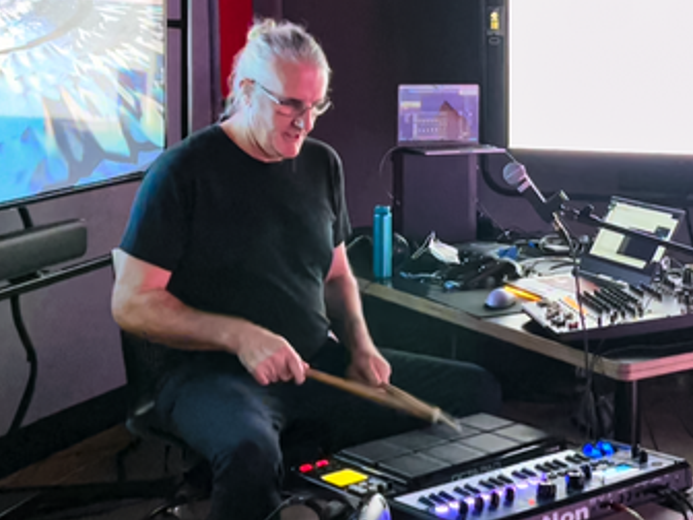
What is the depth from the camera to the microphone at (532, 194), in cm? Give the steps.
Edge pixels: (502, 169), (562, 210)
Actual size across the line of sight ≈ 16.1 cm
Size in pixels = √((562 - 502)² + (210 - 169)²) = 73 px
Focal length ≈ 1100 px
Distance from the camera = focal length × actual size / size in pixels = 1100 × 16.1 / 73 = 242.6 cm
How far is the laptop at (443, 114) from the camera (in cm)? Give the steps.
Edge pixels: (397, 114), (479, 114)
Actual size across the line of sight ≈ 24.6 cm
Size in pixels = 479 - 397 = 82 px
Distance from the camera = focal length × actual size / size in pixels = 1100 × 24.6 / 82 = 330.0 cm
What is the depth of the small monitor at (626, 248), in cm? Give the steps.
Edge pixels: (652, 203), (619, 278)
Actual size across the line of sight ≈ 19.0 cm
Size in pixels = √((652 - 619)² + (278 - 203)²) = 82 px
Distance from the camera = focal length × actual size / size in pixels = 1100 × 19.0 / 82 = 254.9 cm
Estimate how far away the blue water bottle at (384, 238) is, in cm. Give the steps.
Edge pixels: (382, 205), (382, 281)
Actual size across the line of sight ≈ 19.3 cm
Size in pixels = 281 - 205 = 76 px
Distance from the camera = focal length × actual size / size in pixels = 1100 × 19.3 / 76 = 279.3 cm
